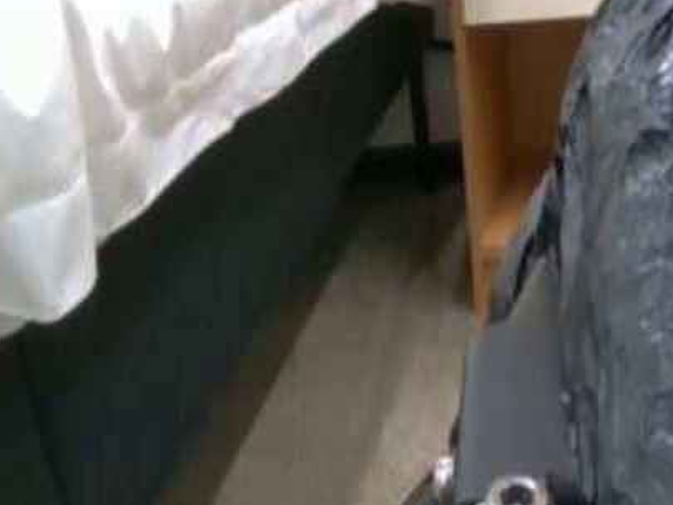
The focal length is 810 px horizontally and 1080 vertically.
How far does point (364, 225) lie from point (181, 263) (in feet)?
2.616

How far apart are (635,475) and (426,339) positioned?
95.0 centimetres

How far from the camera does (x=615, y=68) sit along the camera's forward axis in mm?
116

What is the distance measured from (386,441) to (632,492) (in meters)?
0.827

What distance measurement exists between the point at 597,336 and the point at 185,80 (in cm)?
37.8

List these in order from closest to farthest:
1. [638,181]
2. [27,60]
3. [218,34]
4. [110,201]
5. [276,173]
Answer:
[638,181], [27,60], [110,201], [218,34], [276,173]

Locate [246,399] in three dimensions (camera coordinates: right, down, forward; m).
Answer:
(-0.103, 0.135, 1.031)

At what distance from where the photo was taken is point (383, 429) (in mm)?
918

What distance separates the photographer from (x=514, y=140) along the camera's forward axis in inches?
49.60

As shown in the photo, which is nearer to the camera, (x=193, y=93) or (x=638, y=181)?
(x=638, y=181)

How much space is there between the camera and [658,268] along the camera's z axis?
9.6cm

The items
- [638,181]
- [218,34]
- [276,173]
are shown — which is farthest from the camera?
[276,173]

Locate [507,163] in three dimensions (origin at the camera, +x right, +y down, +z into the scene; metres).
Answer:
(0.257, -0.100, 1.206)

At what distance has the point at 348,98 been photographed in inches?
34.99

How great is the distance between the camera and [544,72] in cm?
122.7

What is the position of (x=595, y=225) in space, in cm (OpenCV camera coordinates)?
(3.5, -0.3, 10.6)

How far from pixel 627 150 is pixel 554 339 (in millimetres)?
24

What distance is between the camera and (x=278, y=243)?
0.700 metres

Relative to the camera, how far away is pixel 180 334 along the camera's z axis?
54.0 cm

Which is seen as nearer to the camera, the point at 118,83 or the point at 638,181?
the point at 638,181

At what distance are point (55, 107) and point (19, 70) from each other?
0.018 meters

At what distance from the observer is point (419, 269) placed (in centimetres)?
117.1

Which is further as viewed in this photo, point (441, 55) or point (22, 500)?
point (441, 55)
